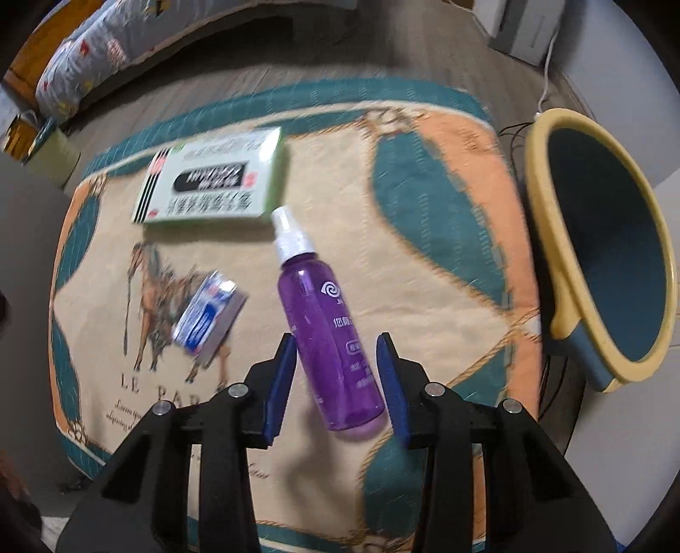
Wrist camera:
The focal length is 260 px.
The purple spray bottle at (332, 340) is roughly 2.7cm across.
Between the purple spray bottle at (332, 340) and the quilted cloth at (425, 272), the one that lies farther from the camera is the quilted cloth.
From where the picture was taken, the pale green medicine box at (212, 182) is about 15.8cm away.
